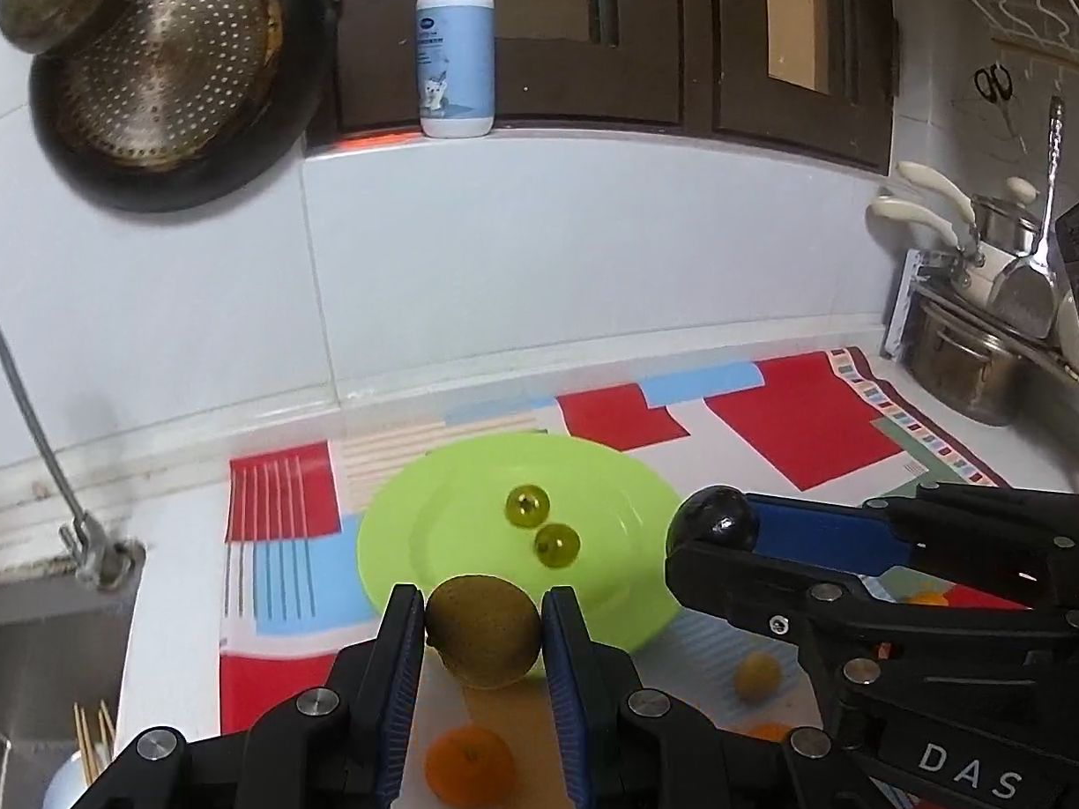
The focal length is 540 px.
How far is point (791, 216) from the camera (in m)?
0.461
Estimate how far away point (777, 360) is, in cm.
53.5
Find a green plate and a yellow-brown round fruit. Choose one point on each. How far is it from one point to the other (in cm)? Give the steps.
Green plate: at (436, 524), depth ~ 36.7 cm
Yellow-brown round fruit: at (480, 623), depth ~ 11.1 cm
Offset in the image plane ~ 3.2 cm
Depth offset = 36.7 - 11.1 = 25.6 cm
Straight-line distance = sqrt(offset in the image plane**2 + depth offset**2) = sqrt(3.2**2 + 25.6**2) = 25.8 cm
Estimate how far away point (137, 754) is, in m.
0.061
